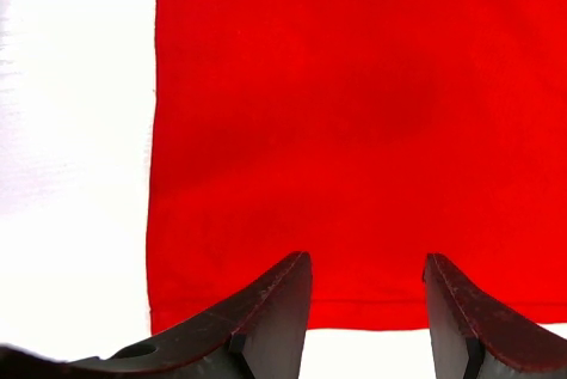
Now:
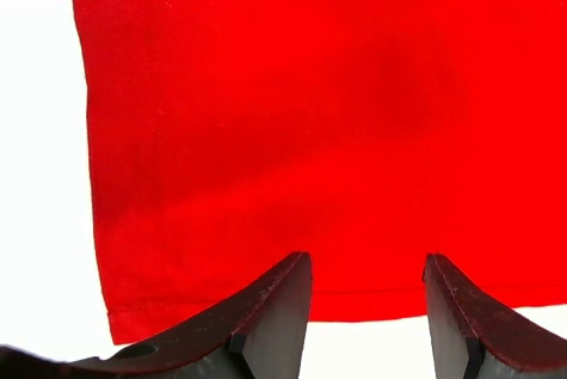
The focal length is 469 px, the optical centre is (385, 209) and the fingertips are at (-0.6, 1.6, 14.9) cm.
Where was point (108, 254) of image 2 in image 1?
[156, 251]
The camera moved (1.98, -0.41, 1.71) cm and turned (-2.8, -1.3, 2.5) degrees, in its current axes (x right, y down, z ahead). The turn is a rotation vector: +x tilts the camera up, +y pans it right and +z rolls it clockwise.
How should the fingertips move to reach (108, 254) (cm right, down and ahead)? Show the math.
Match in image 1: (156, 251)
Lens distortion: small
Corrected for the turn = (156, 251) rotated by (2.8, 1.3, -2.5) degrees = (171, 237)
Shift in x = 171 - 108 = 63 px
Pixels from centre = 171 - 385 = -214 px
Depth = (focal length * move right - pixels from centre * move ahead) / shift = (469 * 1.98 - (-214) * 1.71) / 63 = (928.62 - (-365.94)) / 63 = 1294.56 / 63 = 20.5 cm
Right of the camera = (x - centre x) * depth / focal length = (108 - 385) * 20.5 / 469 = -12.1 cm
Down from the camera = (y - centre y) * depth / focal length = (254 - 209) * 20.5 / 469 = 2.0 cm
From the fingertips = (right, down, depth) - fingertips = (-12.1, 2.0, 20.5) - (-0.6, 1.6, 14.9) = (-11.5, 0.4, 5.6) cm
Between the fingers? no
